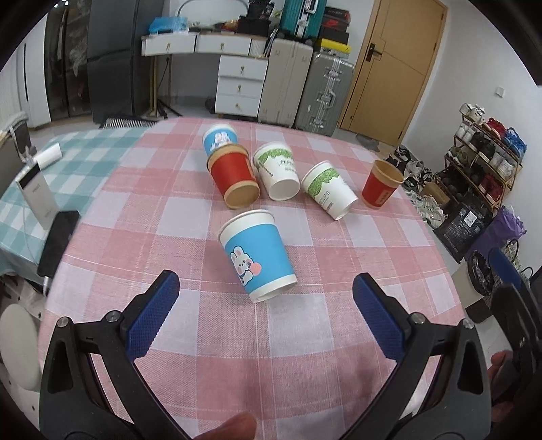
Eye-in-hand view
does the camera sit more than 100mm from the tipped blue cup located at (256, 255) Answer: Yes
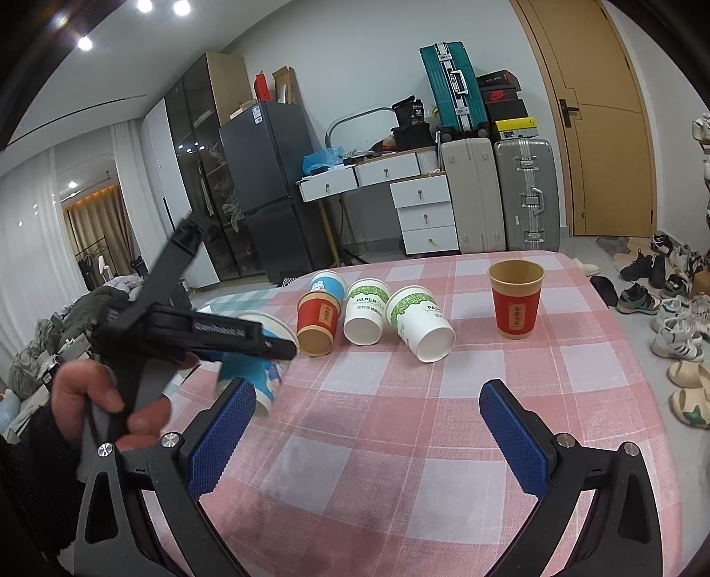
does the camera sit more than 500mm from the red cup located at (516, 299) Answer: No
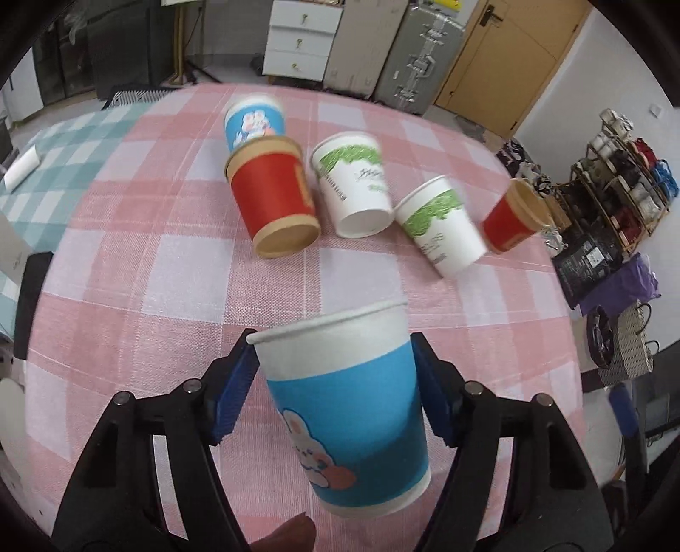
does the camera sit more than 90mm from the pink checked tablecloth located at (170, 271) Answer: Yes
